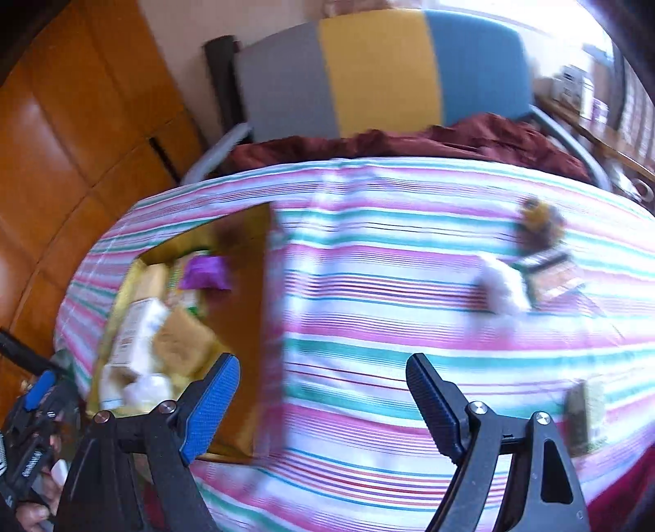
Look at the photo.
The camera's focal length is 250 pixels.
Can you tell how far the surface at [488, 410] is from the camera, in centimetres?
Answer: 6.3 cm from the camera.
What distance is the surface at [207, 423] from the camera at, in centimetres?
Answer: About 7.5 cm.
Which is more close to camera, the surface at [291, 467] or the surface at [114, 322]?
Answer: Going with the surface at [291, 467].
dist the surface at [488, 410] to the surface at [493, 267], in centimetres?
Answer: roughly 17.7 cm
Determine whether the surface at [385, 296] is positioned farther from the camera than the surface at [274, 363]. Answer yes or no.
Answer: Yes.
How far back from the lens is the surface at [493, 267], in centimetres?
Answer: Roughly 19.4 cm.
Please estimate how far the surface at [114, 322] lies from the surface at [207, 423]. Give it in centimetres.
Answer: Somewhere around 33.7 cm.
